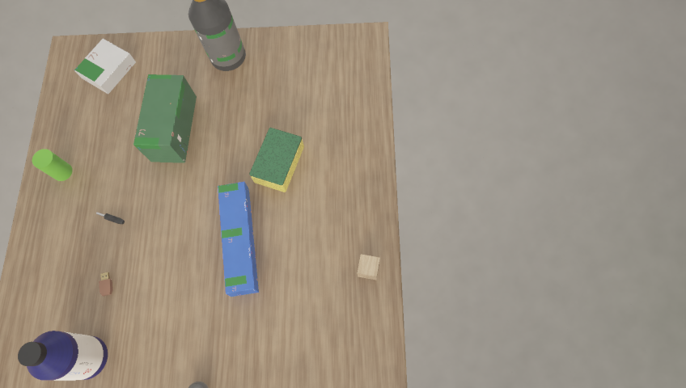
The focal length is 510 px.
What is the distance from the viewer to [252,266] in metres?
0.789

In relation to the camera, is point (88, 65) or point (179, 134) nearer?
point (179, 134)

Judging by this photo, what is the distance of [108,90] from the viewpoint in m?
0.938

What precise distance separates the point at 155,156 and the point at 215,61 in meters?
0.205

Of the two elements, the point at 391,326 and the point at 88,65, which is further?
the point at 88,65

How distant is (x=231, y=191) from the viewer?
82.9 cm

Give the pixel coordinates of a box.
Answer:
(165, 119)

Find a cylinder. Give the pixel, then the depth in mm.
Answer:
[52,165], 840 mm

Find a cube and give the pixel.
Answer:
(368,267)

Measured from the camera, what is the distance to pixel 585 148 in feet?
5.334

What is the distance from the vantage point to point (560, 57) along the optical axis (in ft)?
5.716

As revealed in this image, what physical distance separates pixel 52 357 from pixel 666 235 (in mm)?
1597

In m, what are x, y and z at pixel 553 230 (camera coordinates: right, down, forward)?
(0.638, 0.111, 1.541)

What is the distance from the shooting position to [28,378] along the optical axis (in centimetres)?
77.8

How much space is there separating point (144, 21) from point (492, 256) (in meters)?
1.483

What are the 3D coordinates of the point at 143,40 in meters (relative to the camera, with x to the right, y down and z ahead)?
(-0.384, -0.295, 0.980)

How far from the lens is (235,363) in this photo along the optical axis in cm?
77.1

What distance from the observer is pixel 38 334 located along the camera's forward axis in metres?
0.800

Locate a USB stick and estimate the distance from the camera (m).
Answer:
(105, 284), 0.812 m

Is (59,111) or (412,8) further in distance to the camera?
(412,8)

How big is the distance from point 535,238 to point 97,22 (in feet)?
5.633
